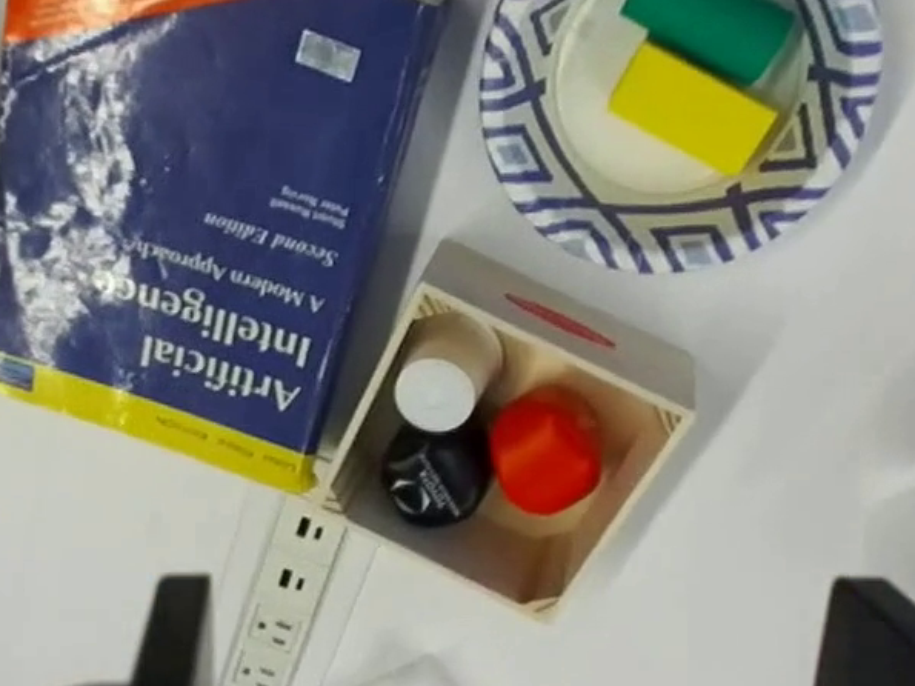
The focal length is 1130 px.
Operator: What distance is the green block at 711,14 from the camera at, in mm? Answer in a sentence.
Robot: The green block at 711,14 has a depth from the camera of 441 millimetres.
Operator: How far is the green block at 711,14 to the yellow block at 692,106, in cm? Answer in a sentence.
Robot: Going straight from the green block at 711,14 to the yellow block at 692,106 covers 3.4 centimetres.
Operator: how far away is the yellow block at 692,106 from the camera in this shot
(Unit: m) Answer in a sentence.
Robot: The yellow block at 692,106 sits 0.455 metres from the camera.
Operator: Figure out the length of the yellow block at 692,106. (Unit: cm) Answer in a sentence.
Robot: In the real world, the longest dimension of the yellow block at 692,106 is about 6.2 centimetres.
